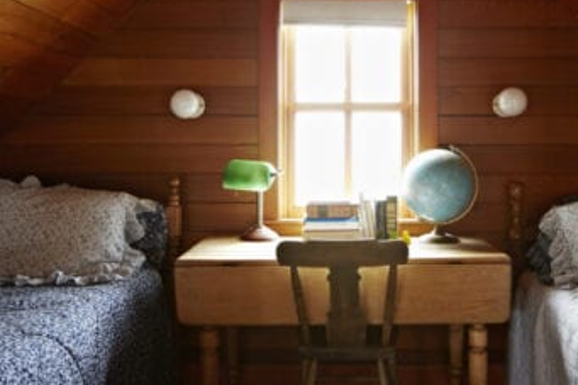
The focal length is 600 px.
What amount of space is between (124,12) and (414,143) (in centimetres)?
142

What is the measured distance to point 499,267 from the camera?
2.17m

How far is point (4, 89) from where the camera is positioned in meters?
2.54

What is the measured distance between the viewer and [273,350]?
2780 mm

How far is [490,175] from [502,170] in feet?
0.19

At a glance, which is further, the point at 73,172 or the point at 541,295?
the point at 73,172

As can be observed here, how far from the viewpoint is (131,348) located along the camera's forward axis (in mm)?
2228

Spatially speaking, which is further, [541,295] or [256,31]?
[256,31]

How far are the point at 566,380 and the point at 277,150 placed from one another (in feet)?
4.83

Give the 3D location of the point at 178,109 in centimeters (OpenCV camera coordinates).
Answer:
(-47, -36, 267)

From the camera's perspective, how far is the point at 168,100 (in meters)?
2.74

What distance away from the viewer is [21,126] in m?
2.81

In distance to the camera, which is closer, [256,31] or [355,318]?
[355,318]

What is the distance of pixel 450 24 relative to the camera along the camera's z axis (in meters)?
2.60

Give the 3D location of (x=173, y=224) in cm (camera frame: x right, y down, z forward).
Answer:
(-49, 14, 271)

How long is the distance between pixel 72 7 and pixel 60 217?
0.82 m

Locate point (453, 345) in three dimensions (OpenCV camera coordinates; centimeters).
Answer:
(71, 65, 257)

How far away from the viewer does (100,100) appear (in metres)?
2.77

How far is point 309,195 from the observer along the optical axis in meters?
2.85

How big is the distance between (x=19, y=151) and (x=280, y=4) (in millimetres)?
1342

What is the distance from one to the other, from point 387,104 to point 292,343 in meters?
1.17
